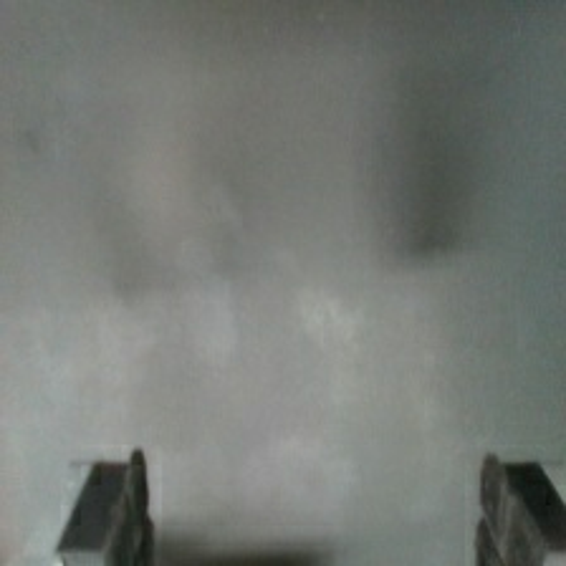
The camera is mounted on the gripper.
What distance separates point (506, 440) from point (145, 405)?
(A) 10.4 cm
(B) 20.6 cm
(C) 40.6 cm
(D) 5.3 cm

(A) 10.4 cm

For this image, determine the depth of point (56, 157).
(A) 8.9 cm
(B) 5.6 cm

(A) 8.9 cm

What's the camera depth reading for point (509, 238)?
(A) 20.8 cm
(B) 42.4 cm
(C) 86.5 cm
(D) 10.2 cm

(D) 10.2 cm

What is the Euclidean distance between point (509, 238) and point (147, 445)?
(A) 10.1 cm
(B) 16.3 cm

(A) 10.1 cm

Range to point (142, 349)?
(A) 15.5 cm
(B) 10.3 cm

(B) 10.3 cm

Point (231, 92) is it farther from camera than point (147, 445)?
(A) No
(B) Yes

(A) No

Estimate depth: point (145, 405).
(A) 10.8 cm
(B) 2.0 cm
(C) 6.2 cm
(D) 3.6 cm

(A) 10.8 cm

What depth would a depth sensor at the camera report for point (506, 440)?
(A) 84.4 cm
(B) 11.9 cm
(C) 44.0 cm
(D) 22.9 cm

(B) 11.9 cm

